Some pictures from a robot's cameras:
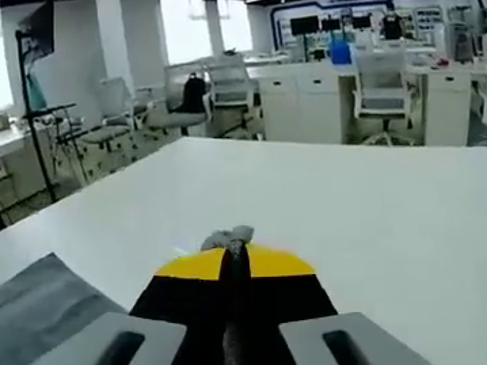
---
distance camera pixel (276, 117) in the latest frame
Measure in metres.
2.76 m
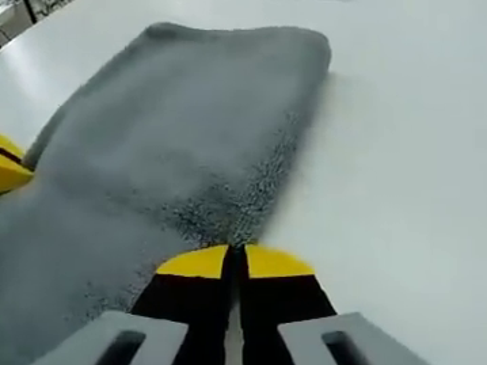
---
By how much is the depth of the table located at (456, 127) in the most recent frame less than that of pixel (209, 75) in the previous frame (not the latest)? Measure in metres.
2.69 m
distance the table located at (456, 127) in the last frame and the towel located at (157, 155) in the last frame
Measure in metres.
0.20 m
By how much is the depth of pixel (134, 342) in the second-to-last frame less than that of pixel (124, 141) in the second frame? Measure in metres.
0.11 m
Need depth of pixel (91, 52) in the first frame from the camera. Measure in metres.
4.32 m
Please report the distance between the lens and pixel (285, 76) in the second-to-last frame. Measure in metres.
2.52 m
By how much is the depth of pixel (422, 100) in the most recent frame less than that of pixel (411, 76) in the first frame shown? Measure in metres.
1.88 m
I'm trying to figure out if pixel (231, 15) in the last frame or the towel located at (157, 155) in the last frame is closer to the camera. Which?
the towel located at (157, 155) in the last frame
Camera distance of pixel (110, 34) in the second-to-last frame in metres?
3.81 m
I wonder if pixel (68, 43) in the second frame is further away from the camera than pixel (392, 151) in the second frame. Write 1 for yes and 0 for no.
1
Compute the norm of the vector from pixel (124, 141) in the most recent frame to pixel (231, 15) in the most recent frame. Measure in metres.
0.23 m
